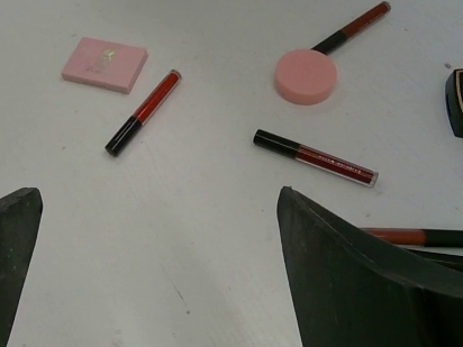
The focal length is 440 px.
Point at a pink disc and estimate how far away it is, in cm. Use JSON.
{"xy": [305, 71], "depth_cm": 40.3}
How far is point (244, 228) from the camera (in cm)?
34.8
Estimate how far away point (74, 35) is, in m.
0.479
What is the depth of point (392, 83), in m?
0.406
